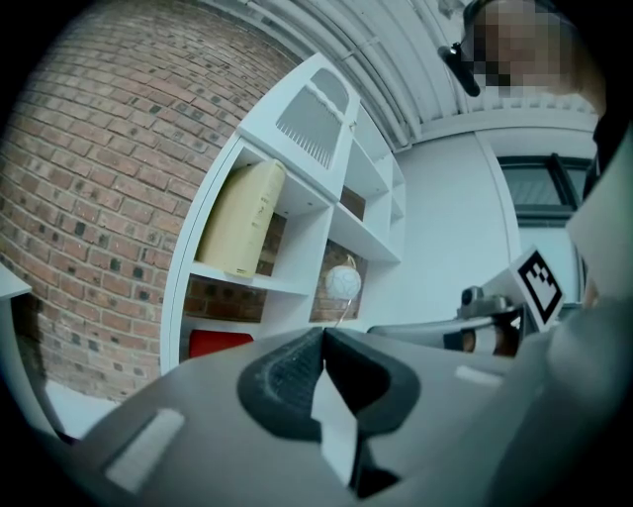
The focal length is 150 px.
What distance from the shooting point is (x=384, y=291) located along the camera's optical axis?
0.931 m

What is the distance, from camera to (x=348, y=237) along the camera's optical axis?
0.680 m

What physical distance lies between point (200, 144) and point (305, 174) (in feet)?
1.511

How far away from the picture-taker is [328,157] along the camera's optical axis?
383 millimetres

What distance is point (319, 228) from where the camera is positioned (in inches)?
16.18

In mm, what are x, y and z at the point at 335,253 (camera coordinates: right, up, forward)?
(100, -6, 902)

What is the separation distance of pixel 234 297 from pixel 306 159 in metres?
0.518

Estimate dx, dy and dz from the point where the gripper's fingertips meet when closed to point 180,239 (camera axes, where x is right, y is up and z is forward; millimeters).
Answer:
(-220, 75, 69)

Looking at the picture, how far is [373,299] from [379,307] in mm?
68

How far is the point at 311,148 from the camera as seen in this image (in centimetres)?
33.5

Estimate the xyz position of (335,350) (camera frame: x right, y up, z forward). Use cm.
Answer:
(1.1, -6.5, 9.0)

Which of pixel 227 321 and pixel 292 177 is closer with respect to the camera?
pixel 292 177

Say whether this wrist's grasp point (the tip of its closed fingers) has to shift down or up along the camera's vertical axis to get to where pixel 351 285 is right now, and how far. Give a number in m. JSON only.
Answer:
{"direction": "down", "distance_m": 0.061}

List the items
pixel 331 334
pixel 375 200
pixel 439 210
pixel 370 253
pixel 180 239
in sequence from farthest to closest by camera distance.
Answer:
pixel 439 210, pixel 370 253, pixel 375 200, pixel 180 239, pixel 331 334

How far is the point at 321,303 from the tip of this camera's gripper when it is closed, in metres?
0.760

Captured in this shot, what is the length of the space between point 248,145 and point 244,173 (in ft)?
0.197

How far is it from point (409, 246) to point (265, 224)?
3.590 ft

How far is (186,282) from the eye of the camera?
0.603ft

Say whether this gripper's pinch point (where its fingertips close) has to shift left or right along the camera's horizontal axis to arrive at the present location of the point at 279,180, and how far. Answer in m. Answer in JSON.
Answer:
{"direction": "left", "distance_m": 0.086}

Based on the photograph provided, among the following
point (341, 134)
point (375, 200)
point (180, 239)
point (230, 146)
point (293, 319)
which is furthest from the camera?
point (375, 200)

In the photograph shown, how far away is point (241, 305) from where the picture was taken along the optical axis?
52.1 centimetres

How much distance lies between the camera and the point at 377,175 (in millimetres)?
663

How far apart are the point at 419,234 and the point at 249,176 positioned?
4.123 ft

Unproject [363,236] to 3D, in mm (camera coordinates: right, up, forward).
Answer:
(189, 72, 623)

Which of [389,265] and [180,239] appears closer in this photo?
[180,239]

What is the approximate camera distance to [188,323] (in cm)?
33.1
